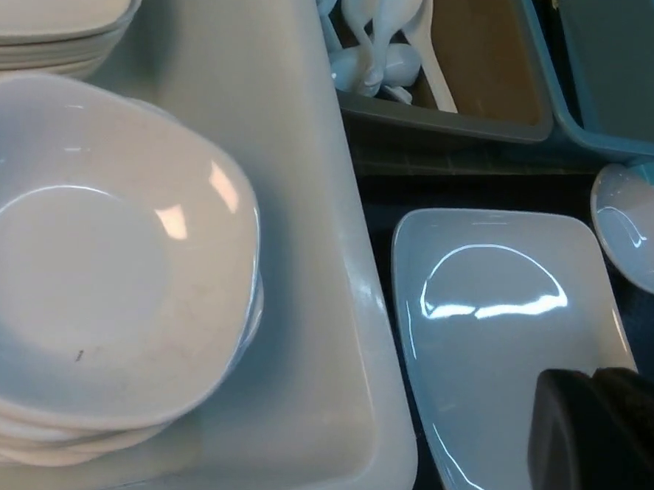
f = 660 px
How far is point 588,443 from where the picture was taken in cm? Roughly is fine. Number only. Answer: 9
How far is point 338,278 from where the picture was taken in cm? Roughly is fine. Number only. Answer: 28
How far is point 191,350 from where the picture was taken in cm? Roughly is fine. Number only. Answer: 25
